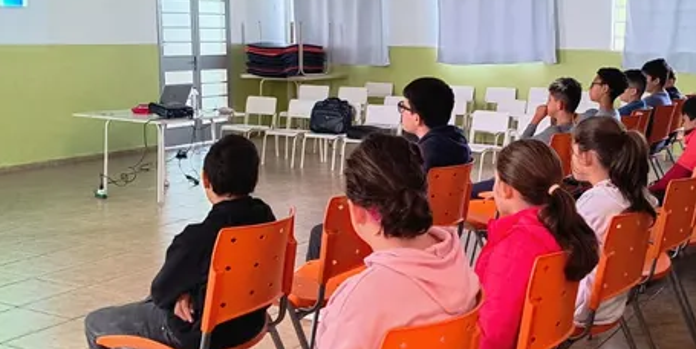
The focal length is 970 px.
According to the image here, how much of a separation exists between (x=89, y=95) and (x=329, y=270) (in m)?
7.33

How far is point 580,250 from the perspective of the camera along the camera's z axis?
8.65 ft

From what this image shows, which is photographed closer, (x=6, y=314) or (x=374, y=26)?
(x=6, y=314)

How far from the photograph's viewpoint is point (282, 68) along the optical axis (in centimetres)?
1149

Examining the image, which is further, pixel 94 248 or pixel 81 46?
pixel 81 46

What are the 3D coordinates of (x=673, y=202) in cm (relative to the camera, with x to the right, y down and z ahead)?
(129, 11, 372)

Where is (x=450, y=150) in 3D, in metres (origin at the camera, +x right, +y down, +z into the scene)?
(0.50, -0.12, 4.67)

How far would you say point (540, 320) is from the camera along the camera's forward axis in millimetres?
2525

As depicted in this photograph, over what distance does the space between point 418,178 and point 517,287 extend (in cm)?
64

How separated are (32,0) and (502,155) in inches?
298

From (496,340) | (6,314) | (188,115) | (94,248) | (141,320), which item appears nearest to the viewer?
(496,340)

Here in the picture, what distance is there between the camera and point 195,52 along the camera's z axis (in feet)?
37.3

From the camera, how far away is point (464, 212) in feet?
15.1

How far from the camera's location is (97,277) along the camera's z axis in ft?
17.8

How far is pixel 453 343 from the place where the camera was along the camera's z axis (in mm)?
1957

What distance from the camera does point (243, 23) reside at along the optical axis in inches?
470

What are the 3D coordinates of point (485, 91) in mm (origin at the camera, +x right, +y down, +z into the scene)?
(1589, -960, 11010)

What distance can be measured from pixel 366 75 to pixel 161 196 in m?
4.77

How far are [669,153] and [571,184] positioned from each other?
4578 millimetres

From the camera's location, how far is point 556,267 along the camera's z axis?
2.55 metres

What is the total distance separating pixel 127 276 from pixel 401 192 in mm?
3620

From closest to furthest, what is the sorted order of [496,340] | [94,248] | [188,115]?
[496,340] < [94,248] < [188,115]

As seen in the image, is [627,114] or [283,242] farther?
[627,114]
